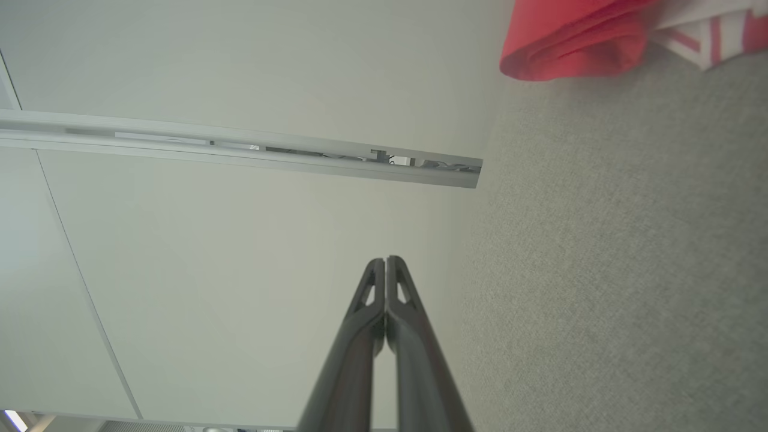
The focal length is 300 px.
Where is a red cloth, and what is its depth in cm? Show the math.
Location: (574, 38)
Opposite edges: (506, 40), (646, 40)
Size in the image = 646 - 506 = 140 px
Physical size: about 7.3 cm
Depth = focal length * physical size / size in the image = 300 * 7.3 / 140 = 15.6 cm
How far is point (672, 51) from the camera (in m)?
0.139
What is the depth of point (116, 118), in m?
0.560
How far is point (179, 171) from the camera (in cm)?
61.5
